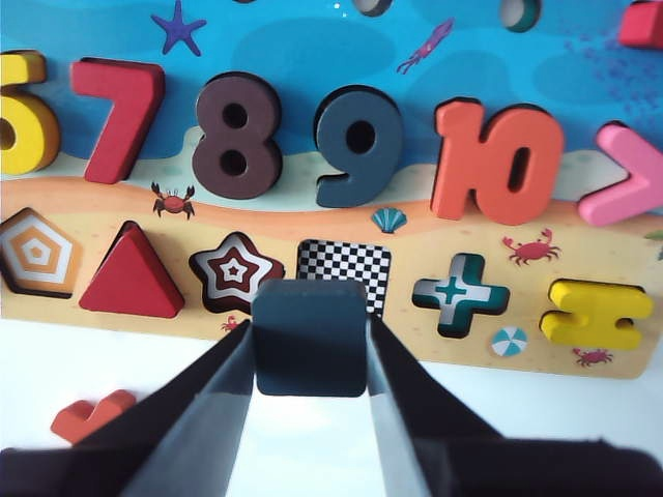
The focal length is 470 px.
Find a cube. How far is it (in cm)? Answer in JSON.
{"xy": [309, 335], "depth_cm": 11.6}
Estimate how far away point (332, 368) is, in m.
0.119
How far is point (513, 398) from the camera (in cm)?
19.4
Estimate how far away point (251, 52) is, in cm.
14.9
